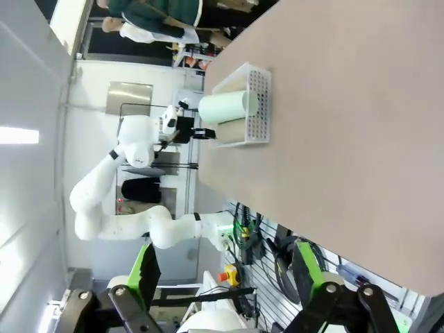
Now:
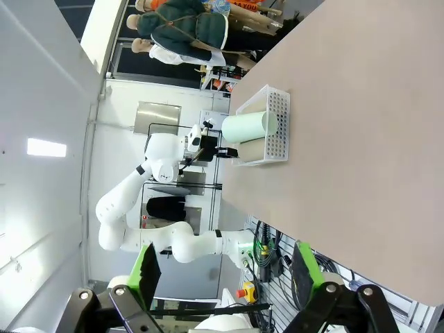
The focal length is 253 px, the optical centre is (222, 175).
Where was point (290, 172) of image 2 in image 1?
[272, 154]
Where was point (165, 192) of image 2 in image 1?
[139, 173]
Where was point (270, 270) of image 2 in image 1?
[252, 253]
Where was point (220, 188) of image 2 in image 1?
[195, 167]
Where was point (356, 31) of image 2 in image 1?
[347, 9]
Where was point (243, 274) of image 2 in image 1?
[224, 256]
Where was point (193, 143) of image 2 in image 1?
[169, 125]
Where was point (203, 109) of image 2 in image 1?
[176, 88]
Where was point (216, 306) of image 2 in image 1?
[198, 291]
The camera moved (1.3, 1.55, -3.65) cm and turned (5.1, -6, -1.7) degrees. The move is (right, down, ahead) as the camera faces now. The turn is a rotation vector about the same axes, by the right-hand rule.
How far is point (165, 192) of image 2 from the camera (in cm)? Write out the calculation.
Same point in image 1: (139, 173)
Lens distortion: small
With the camera's turn undone = (139, 173) rotated by (-5.1, 6, 1.7) degrees = (167, 193)
Shift in x = 167 - 165 = 2 px, too small to triangulate
Estimated depth: about 424.6 cm
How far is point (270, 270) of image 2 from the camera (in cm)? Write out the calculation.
Same point in image 1: (252, 253)
Lens distortion: too large to triangulate
Estimated depth: about 96.9 cm
